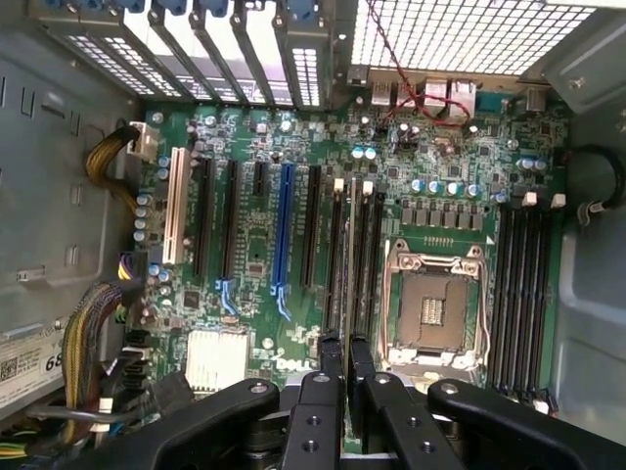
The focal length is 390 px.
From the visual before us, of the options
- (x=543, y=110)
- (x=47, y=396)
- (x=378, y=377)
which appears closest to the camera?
(x=378, y=377)

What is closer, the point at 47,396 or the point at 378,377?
the point at 378,377

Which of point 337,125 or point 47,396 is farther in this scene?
point 337,125

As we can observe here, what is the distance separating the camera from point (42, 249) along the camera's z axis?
21.3 cm

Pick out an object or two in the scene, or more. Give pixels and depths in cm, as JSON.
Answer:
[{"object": "processor socket", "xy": [429, 307], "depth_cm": 28.6}]

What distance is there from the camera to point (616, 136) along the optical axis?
0.24 meters

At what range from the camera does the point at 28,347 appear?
210mm

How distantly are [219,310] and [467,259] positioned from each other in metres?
0.19

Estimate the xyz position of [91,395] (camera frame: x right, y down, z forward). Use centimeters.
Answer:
(-12.9, 9.1, 22.2)

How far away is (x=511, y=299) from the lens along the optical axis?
27.9 cm

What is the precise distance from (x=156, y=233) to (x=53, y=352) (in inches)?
4.12

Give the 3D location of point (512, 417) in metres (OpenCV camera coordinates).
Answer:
(0.046, 0.041, 0.088)

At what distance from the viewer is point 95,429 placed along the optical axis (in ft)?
0.79

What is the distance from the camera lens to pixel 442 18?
18.6 centimetres

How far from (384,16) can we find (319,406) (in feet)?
0.59

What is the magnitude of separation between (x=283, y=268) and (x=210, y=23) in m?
0.16

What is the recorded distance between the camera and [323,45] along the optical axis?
7.56 inches

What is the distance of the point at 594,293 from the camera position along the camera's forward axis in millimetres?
250
